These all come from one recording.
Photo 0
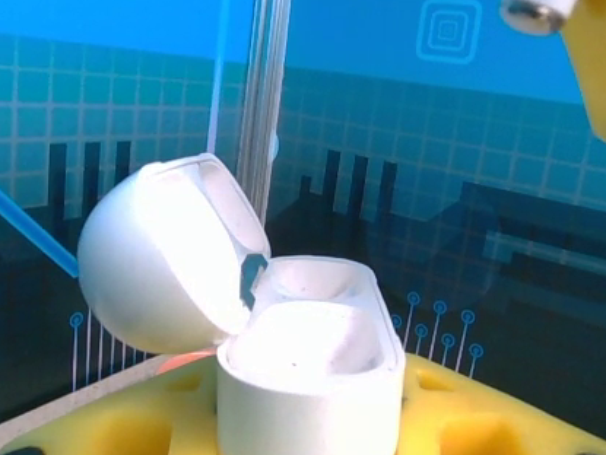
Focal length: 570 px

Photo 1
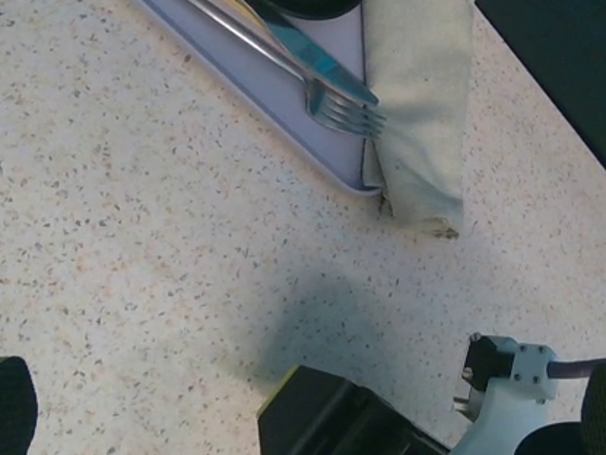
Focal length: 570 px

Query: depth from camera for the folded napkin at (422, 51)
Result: roughly 0.412 metres
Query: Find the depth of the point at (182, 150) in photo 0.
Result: roughly 0.743 metres
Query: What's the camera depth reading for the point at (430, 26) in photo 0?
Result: roughly 0.684 metres
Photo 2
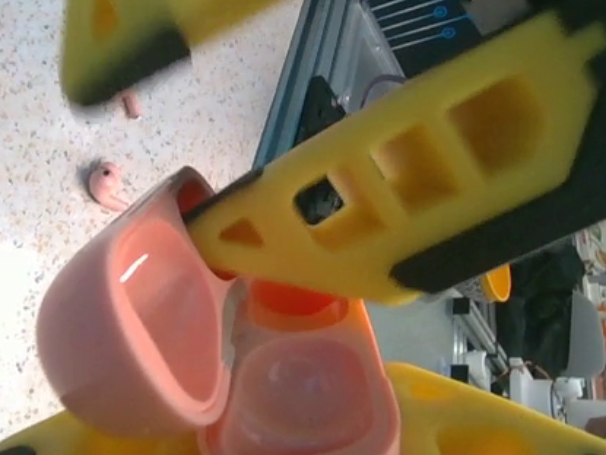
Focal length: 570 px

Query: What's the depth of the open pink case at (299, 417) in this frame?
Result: roughly 0.061 metres
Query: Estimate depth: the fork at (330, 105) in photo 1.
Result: roughly 0.380 metres
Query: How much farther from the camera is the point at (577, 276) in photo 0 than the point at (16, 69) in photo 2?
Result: 0.355 metres
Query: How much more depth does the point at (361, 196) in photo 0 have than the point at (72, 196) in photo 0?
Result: roughly 0.154 metres
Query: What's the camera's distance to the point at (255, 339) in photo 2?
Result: roughly 0.071 metres
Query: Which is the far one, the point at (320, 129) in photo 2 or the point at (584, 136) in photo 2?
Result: the point at (320, 129) in photo 2
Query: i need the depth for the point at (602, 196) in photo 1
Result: roughly 0.596 metres
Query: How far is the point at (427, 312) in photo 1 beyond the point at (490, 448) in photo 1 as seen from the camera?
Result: roughly 0.157 metres
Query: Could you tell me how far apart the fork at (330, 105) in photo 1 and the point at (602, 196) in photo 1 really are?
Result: roughly 0.370 metres
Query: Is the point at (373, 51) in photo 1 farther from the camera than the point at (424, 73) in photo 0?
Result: no
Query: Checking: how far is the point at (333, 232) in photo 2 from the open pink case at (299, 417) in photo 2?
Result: roughly 0.027 metres
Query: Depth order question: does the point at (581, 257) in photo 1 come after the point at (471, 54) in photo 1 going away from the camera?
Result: yes
